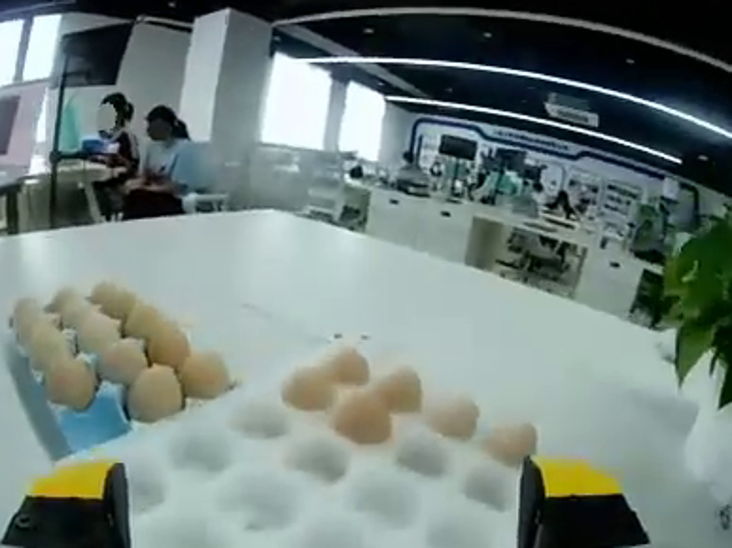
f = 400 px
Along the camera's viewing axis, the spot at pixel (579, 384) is 0.471 m out.
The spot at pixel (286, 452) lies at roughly 0.229 m from the camera.
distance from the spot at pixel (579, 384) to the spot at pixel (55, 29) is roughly 5.286 m
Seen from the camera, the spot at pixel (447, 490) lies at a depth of 0.220 m.
